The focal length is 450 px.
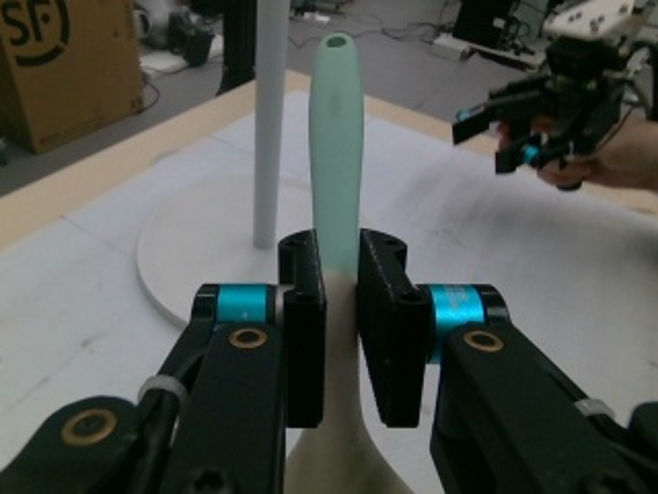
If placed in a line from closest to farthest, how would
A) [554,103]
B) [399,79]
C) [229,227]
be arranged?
[229,227]
[554,103]
[399,79]

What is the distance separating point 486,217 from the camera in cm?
48.3

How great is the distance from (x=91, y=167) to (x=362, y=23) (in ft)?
10.714

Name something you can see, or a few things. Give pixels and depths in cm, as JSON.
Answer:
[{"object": "green handle", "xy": [336, 155], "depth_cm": 12.2}]

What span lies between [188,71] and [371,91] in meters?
0.945

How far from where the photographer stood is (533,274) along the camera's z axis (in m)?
0.424

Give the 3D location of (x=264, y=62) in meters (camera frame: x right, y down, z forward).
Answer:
(-0.041, -0.115, 0.277)

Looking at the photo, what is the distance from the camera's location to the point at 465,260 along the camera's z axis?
0.424 meters

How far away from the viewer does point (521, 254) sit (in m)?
0.444

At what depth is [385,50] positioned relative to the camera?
9.461ft

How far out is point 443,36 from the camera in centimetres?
310.3

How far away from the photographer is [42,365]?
276 mm

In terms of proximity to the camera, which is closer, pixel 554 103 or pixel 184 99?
pixel 554 103

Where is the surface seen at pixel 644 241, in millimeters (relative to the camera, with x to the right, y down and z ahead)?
(330, -6, 493)

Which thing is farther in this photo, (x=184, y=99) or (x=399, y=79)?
(x=399, y=79)

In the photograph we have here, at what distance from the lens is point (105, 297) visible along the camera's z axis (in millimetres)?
325

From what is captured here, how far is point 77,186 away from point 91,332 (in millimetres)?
187

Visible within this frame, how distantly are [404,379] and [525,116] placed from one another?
0.413 metres
